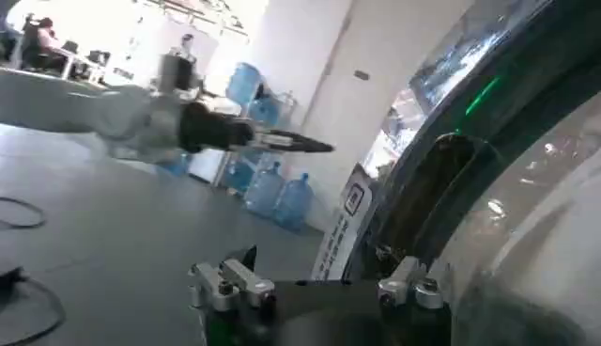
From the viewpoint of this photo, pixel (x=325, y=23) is 321 cm away.
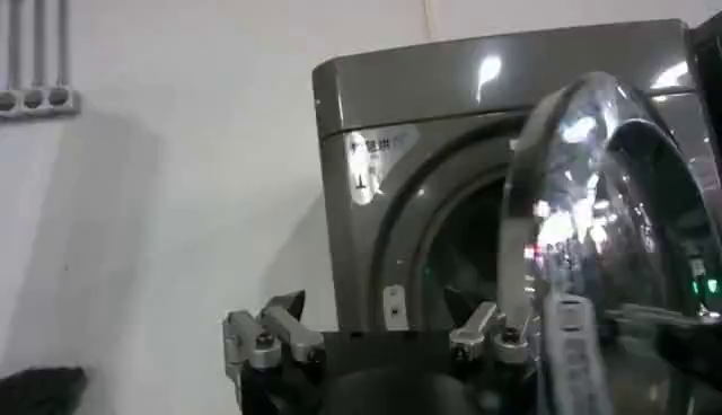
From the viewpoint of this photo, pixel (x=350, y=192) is 60 cm away.
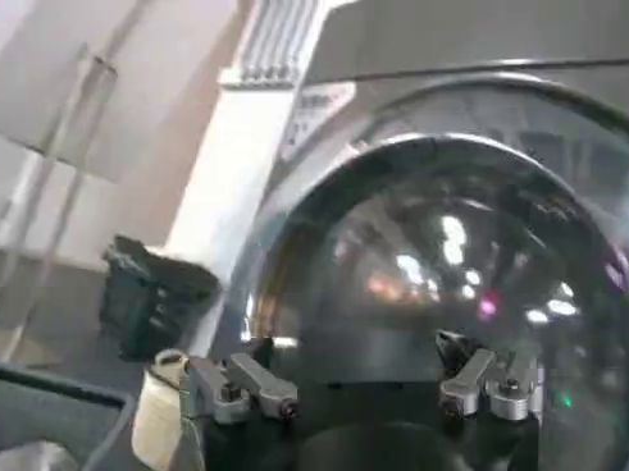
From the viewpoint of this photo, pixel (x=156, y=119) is 171 cm away.
